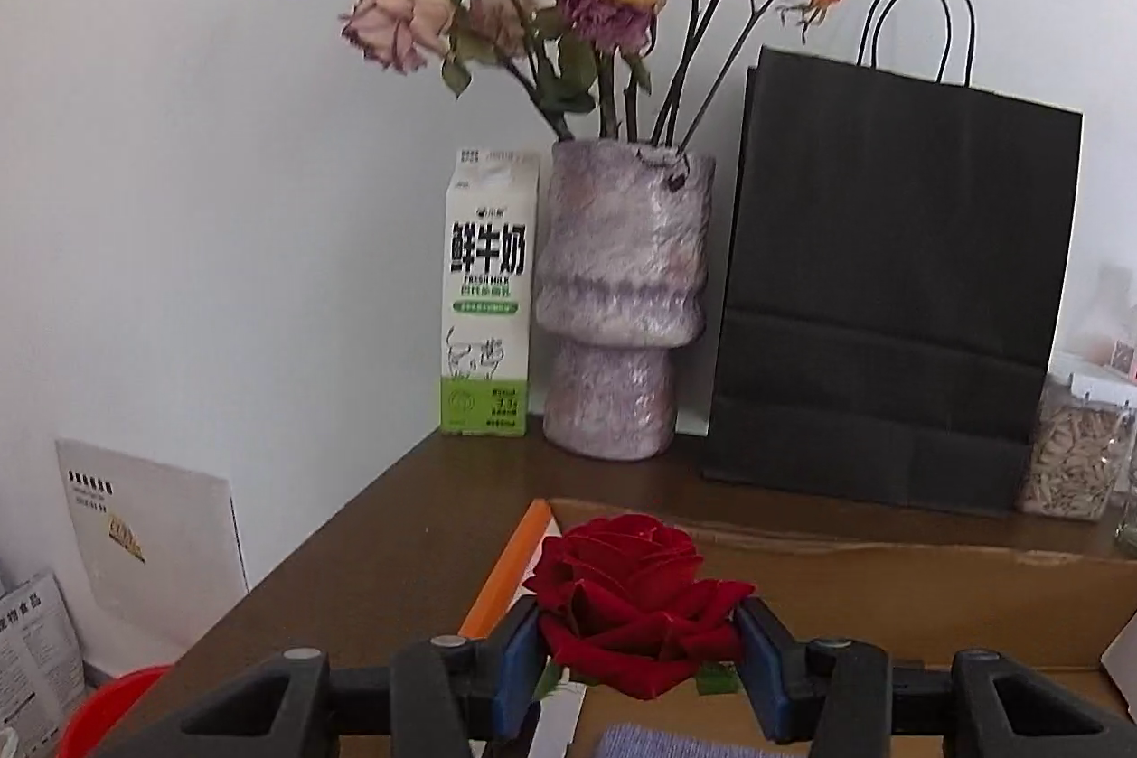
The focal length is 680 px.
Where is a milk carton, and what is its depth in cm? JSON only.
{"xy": [495, 186], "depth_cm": 49.1}
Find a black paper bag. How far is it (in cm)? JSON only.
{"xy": [902, 215], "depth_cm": 44.2}
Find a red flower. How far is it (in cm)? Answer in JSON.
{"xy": [626, 614], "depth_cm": 12.9}
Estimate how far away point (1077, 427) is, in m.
0.47
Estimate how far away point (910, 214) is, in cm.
44.1
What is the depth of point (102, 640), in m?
0.93
